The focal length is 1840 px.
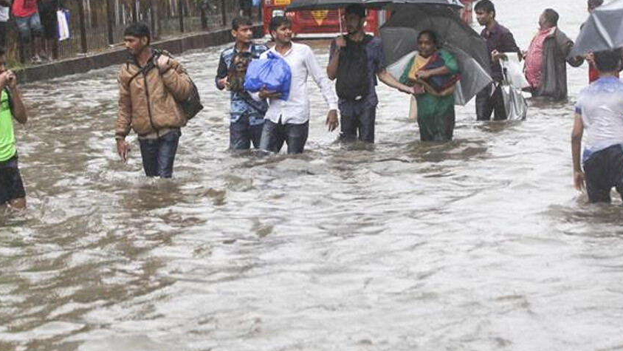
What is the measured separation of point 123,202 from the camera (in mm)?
13722

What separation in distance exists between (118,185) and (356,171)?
196 centimetres

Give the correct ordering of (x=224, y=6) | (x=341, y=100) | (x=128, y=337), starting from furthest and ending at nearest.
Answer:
(x=224, y=6), (x=341, y=100), (x=128, y=337)

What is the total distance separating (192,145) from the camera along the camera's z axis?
58.3 ft

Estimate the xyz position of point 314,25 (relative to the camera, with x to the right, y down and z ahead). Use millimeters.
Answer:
(63, -2887, 35436)

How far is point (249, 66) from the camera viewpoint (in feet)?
48.9

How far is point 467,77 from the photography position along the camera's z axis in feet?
54.5

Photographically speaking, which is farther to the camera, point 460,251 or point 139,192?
point 139,192

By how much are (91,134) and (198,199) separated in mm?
5554

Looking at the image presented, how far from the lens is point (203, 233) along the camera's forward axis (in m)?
12.1

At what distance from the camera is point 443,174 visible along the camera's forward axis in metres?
14.8

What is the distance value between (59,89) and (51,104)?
94.1 inches

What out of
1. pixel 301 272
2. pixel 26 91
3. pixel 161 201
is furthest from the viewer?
pixel 26 91

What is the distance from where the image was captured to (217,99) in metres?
23.6

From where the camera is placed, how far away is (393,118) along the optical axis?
20114mm

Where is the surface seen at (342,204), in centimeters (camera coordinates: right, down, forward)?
(22, 21, 1330)

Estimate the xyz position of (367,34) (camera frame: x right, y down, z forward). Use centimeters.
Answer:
(48, -120, 1568)

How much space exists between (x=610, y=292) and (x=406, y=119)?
10566mm

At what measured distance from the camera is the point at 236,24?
1497cm

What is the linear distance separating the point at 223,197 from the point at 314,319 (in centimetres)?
493

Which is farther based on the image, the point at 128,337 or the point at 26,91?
the point at 26,91

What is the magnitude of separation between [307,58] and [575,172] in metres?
4.21
